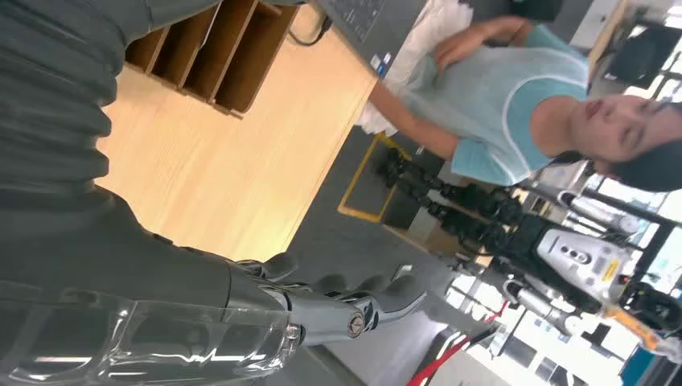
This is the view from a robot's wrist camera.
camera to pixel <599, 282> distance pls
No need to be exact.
1600 mm.
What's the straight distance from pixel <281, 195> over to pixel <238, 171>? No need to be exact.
110 mm.
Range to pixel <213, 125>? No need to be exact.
445 mm.
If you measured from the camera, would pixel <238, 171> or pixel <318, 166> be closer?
Pixel <238, 171>.
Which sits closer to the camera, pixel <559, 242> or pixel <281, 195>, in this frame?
Pixel <281, 195>.
